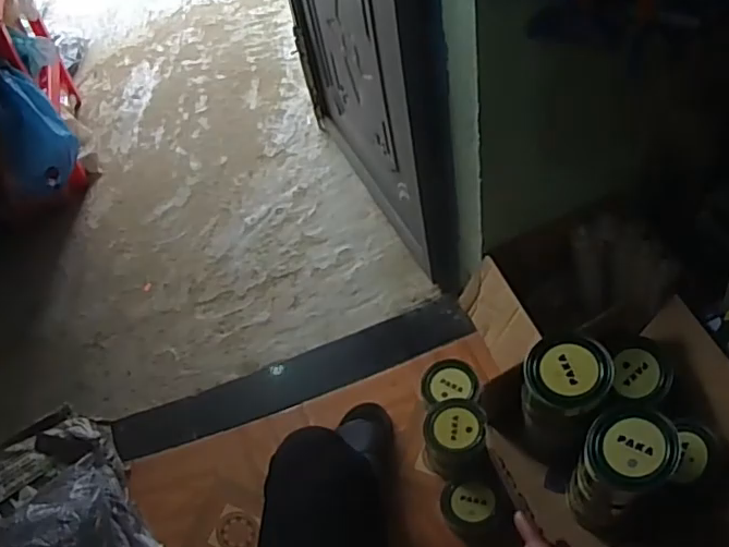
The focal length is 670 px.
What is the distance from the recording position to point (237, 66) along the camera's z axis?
1.861 m

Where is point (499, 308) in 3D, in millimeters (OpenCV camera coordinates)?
(214, 58, 1065)

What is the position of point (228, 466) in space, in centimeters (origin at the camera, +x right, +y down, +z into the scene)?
(-25.4, 36.2, 119.1)

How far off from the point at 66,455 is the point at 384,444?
0.594 metres

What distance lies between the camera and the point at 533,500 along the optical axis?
0.884 m

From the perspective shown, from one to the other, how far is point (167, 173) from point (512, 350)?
100.7 cm

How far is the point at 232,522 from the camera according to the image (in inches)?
44.71

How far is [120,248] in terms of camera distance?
153.6 cm

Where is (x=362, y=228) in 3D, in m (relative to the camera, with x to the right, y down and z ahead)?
(-0.005, -0.100, 1.487)

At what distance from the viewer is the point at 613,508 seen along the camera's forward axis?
776 mm

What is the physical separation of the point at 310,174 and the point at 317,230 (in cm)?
16.9

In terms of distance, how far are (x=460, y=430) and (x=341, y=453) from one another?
0.414 metres

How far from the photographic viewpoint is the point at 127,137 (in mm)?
1730

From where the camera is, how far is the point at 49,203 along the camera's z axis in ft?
5.042

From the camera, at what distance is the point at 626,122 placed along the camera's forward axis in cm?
92.4

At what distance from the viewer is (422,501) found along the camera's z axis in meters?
1.106

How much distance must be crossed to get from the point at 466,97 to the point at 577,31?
165mm
